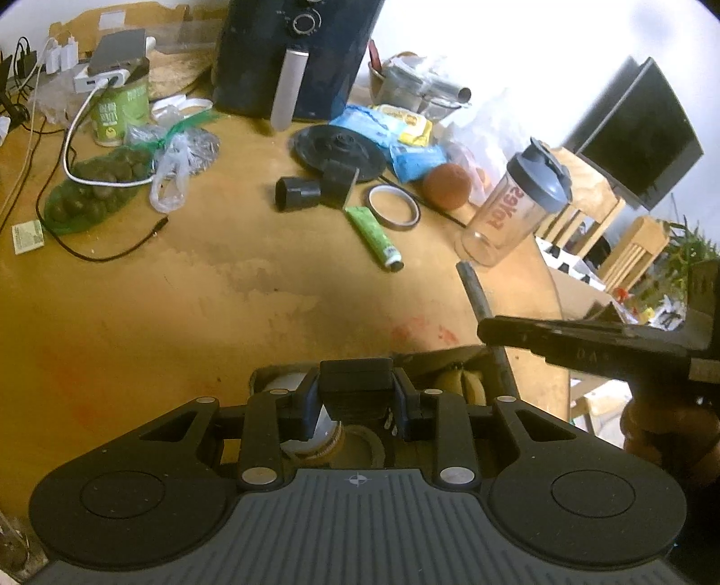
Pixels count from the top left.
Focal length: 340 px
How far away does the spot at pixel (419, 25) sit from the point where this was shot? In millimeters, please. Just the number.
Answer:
620
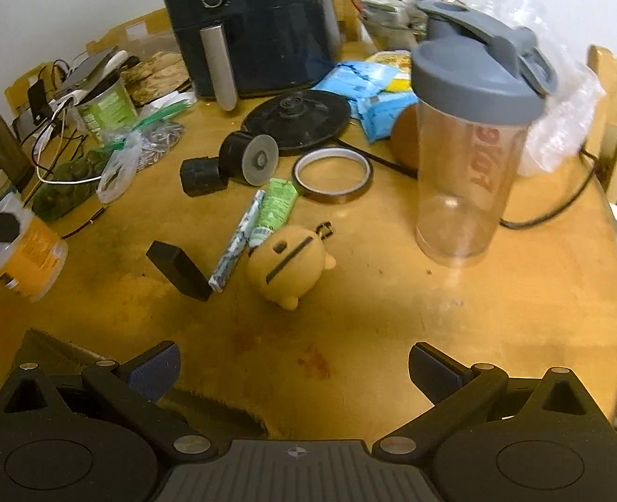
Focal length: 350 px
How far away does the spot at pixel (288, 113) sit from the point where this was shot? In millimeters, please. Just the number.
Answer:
424
